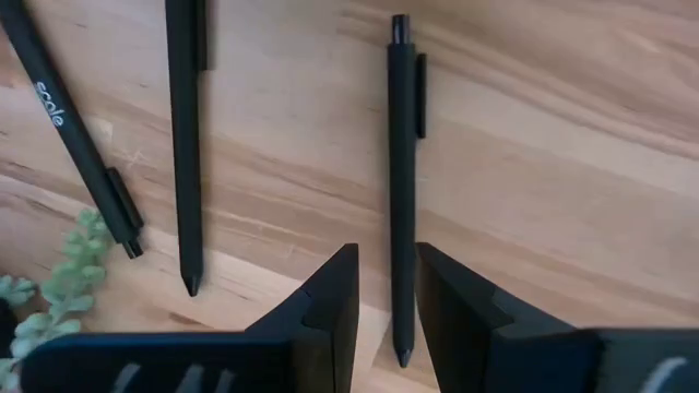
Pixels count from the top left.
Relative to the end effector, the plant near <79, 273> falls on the left.
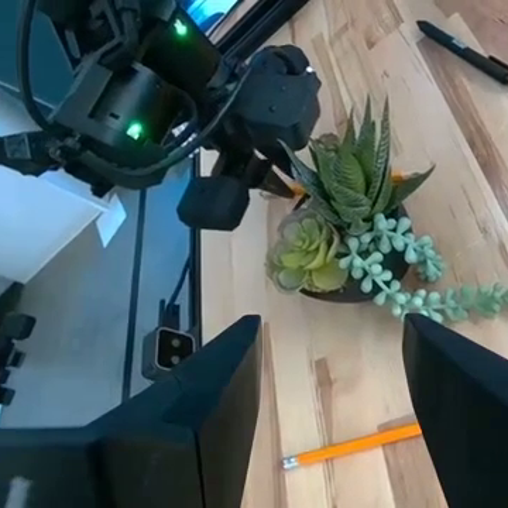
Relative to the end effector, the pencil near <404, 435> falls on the right.
